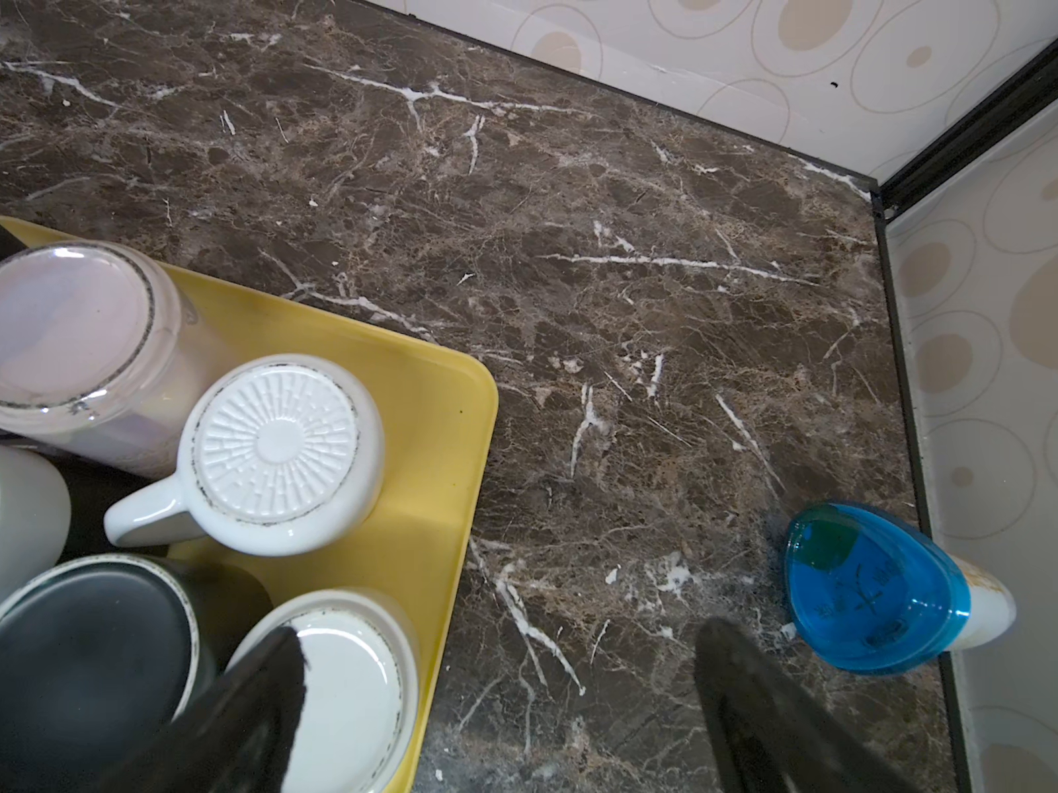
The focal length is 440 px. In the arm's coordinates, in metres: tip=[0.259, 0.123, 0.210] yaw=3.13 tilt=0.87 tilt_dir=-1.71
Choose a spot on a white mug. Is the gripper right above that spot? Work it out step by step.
White mug: pixel (348, 680)
Where the gripper would land: (450, 610)
Error right in the image: about -0.047 m
Error up in the image: about -0.022 m
Image right, in the arm's axes = (cos(yaw), sin(yaw)) = (cos(3.13), sin(3.13)) = (-1.000, 0.012)
Image up, in the arm's axes = (-sin(yaw), cos(yaw)) = (-0.012, -1.000)
Move = error right * image right + error up * image up = -0.047 * (-1.000, 0.012) + (-0.022) * (-0.012, -1.000) = (0.047, 0.021) m
Target = tip + move = (0.259, 0.123) + (0.047, 0.021) = (0.306, 0.144) m
Distance to move = sqrt(0.047^2 + 0.021^2) = 0.051 m
Lined up (within 0.02 m)? 0.051 >= 0.02, so no
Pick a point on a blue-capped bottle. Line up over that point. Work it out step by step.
Blue-capped bottle: pixel (877, 589)
Where the gripper would land: (450, 610)
Error right in the image: about 0.252 m
Error up in the image: about 0.008 m
Image right, in the arm's axes = (cos(yaw), sin(yaw)) = (cos(3.13), sin(3.13)) = (-1.000, 0.012)
Image up, in the arm's axes = (-sin(yaw), cos(yaw)) = (-0.012, -1.000)
Move = error right * image right + error up * image up = 0.252 * (-1.000, 0.012) + 0.008 * (-0.012, -1.000) = (-0.252, -0.005) m
Target = tip + move = (0.259, 0.123) + (-0.252, -0.005) = (0.007, 0.118) m
Distance to move = sqrt((-0.252)^2 + (-0.005)^2) = 0.252 m
Lined up before the move (within 0.02 m)? 0.252 >= 0.02, so no
